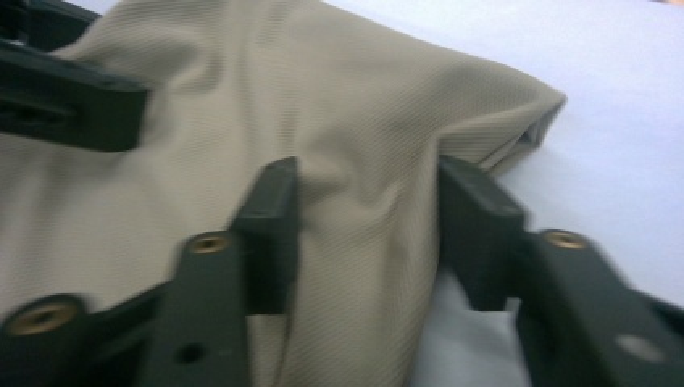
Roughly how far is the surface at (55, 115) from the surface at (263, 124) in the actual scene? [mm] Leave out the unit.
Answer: 52
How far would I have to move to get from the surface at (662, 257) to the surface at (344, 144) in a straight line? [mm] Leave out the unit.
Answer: 96
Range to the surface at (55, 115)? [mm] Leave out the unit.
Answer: 87
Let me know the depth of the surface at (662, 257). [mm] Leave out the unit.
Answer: 99
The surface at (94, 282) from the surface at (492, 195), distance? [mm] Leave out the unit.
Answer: 106
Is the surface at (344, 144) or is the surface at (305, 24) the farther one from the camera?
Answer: surface at (305, 24)
